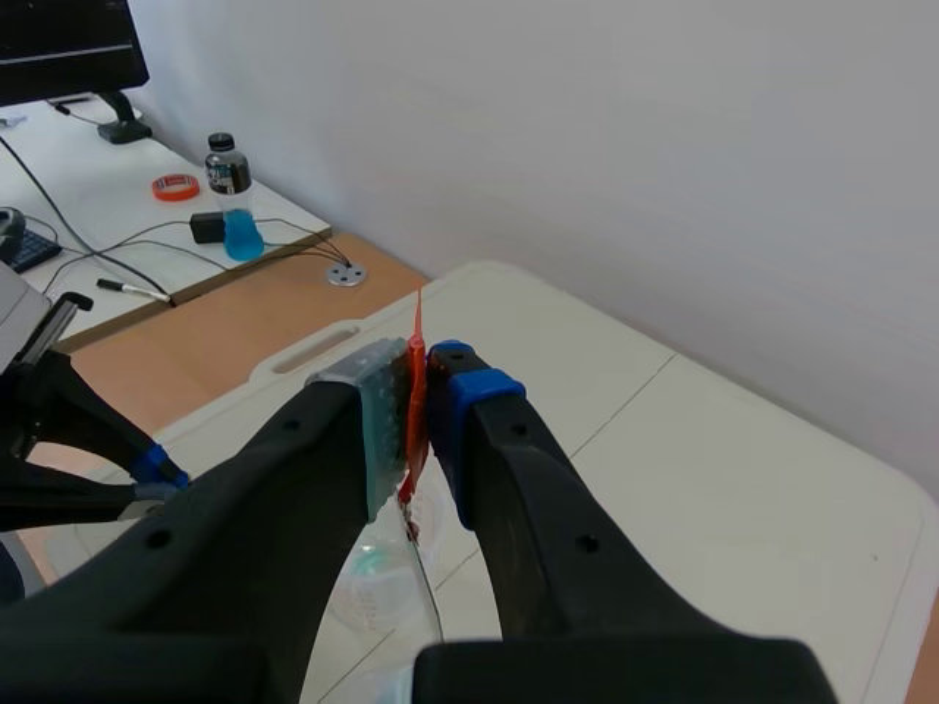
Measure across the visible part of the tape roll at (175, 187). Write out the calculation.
Physical span: about 10.6 cm
Edges: (151, 187), (200, 187)
Span in pixels = 200 - 151 = 49 px
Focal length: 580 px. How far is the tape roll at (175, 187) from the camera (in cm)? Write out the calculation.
Depth = focal length * physical span / span in pixels = 580 * 10.6 / 49 = 125.5 cm
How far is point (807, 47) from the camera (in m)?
0.519
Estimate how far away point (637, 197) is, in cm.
70.8
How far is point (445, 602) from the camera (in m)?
0.406
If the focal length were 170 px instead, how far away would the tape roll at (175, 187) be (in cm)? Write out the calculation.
Depth = focal length * physical span / span in pixels = 170 * 10.6 / 49 = 36.8 cm
